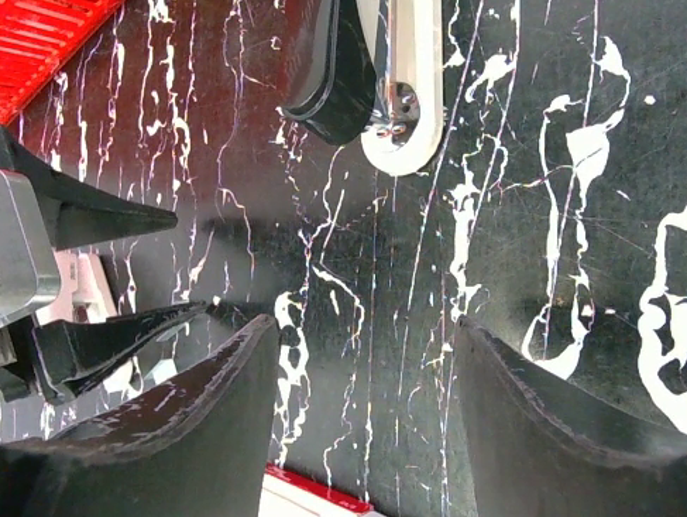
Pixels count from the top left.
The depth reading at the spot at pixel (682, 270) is 155 millimeters.
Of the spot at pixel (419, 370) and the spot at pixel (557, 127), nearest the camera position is the spot at pixel (557, 127).
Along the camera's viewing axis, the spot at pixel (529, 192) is 188 millimeters out.
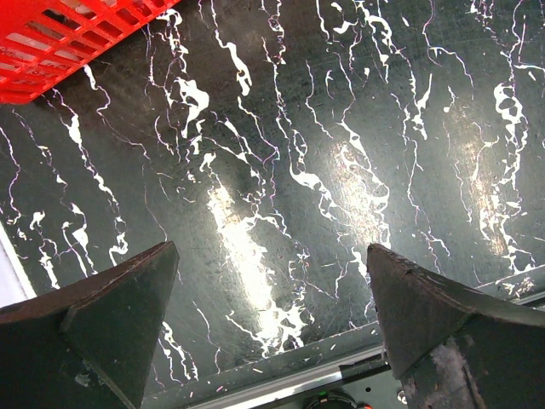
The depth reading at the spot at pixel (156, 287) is 125 millimeters.
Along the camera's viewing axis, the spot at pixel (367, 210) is 349 millimeters out.
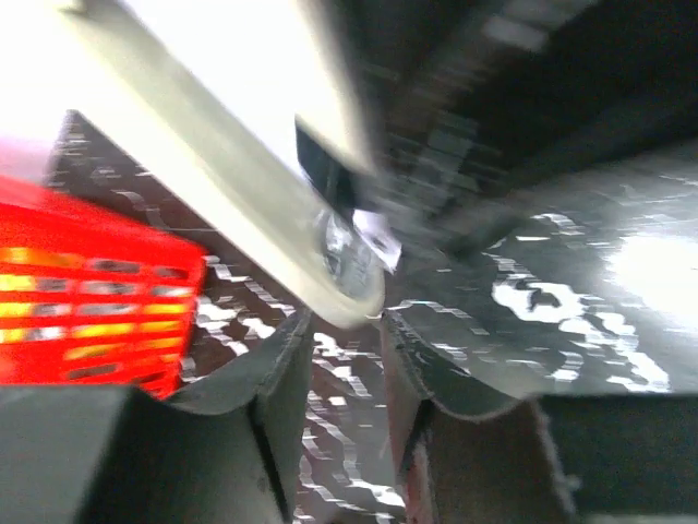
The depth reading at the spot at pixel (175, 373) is 363 millimeters.
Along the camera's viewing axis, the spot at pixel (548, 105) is 64 millimeters out.
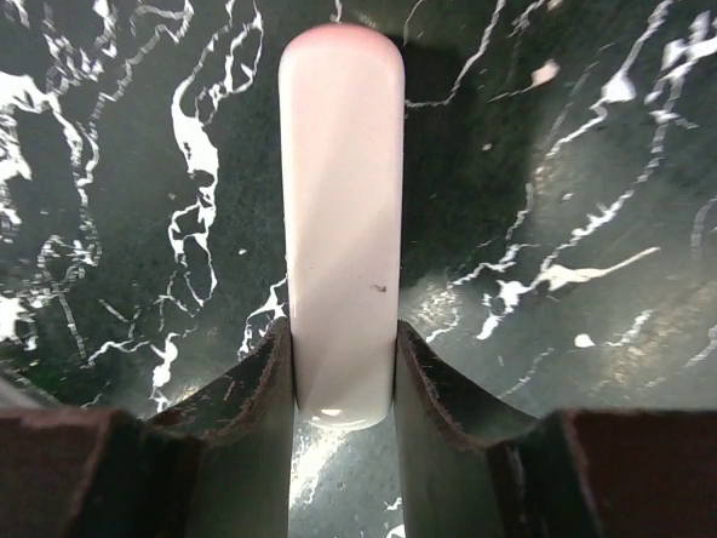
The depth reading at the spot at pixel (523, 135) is 148 millimeters.
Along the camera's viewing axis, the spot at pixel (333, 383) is 133 millimeters out.
